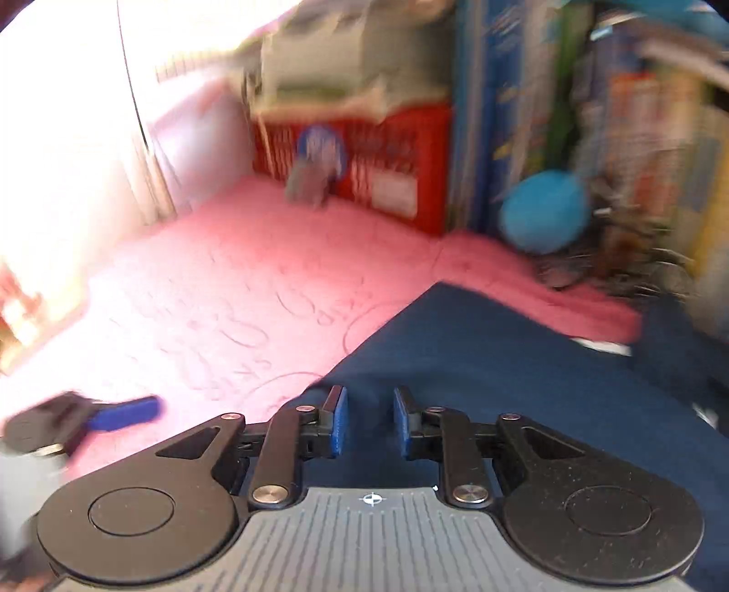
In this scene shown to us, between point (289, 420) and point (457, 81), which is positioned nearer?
point (289, 420)

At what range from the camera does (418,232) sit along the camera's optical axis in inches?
12.68

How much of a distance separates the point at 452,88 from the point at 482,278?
17.2cm

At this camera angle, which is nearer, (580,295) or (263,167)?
(580,295)

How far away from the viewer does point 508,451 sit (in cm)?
7.4

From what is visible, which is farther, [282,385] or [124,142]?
[124,142]

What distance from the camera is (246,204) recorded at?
15.42 inches

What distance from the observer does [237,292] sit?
27.1 cm

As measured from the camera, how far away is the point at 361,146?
13.26 inches

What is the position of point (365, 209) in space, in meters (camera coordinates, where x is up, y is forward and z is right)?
(0.113, 0.361, -0.007)

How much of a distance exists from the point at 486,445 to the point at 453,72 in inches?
11.48

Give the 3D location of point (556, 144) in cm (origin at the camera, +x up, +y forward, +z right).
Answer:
(13.8, 22.5, 15.1)

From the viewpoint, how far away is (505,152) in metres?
0.256

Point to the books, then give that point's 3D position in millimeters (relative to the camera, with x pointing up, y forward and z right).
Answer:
(638, 137), at (146, 189, 221)

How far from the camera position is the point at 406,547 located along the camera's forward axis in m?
0.044

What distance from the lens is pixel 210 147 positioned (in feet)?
1.504

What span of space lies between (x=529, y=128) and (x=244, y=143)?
433mm

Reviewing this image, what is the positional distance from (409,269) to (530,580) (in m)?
0.260
